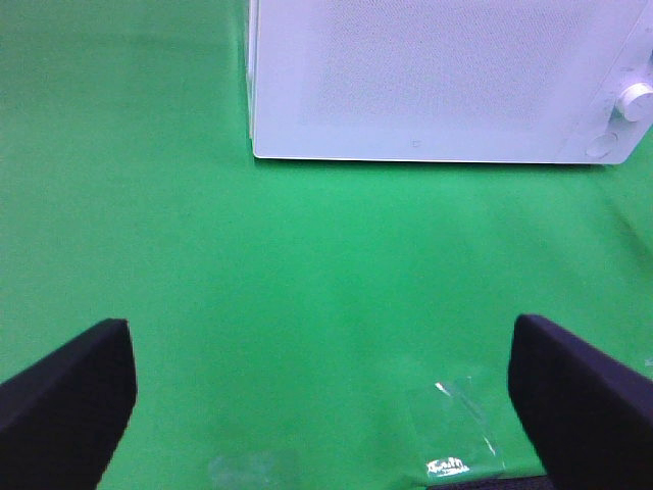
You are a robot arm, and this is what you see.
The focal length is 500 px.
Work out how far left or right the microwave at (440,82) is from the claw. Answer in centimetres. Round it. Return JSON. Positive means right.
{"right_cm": 11}

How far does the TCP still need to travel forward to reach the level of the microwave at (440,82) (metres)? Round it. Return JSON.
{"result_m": 0.36}

